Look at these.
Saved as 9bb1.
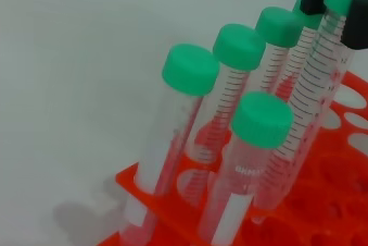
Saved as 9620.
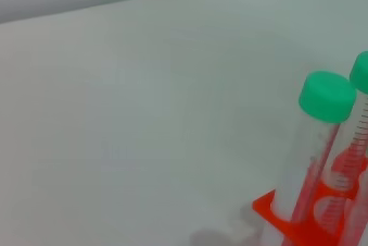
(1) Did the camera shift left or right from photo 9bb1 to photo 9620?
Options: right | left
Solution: left
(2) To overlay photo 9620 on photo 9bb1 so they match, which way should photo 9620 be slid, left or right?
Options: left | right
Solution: left
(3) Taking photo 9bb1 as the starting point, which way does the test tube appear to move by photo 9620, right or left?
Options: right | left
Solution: right
